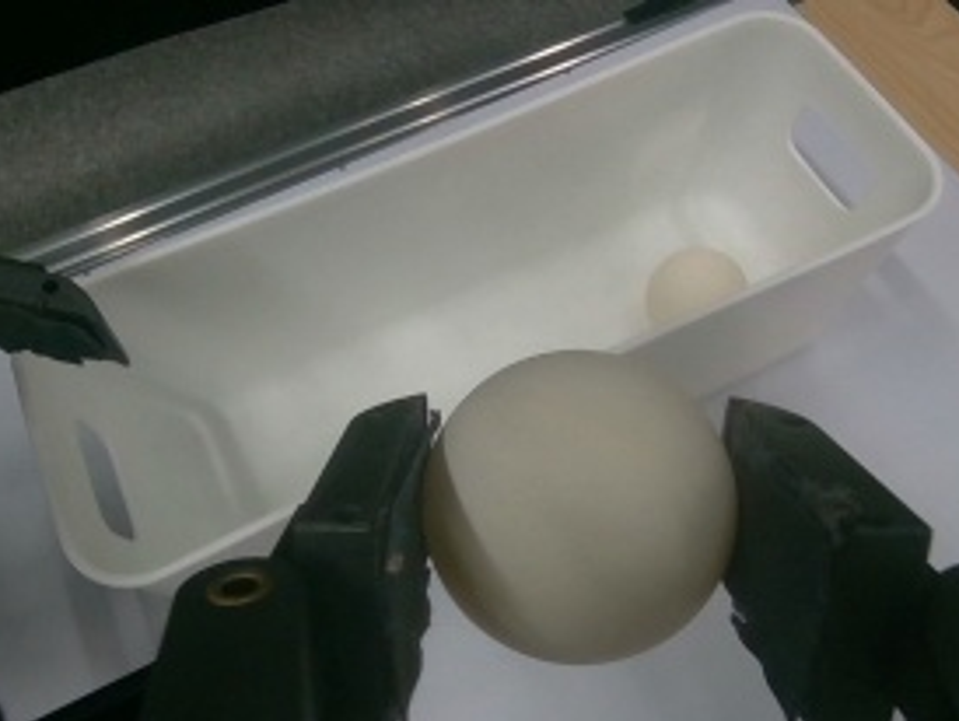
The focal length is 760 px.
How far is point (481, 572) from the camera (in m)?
0.09
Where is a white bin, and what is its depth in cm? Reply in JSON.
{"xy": [456, 257], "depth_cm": 29.7}
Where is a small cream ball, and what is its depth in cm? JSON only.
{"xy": [698, 278], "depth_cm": 28.9}
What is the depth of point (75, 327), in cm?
15.0
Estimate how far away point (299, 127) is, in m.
1.22
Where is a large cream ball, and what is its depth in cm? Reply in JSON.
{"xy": [579, 498], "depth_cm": 8.7}
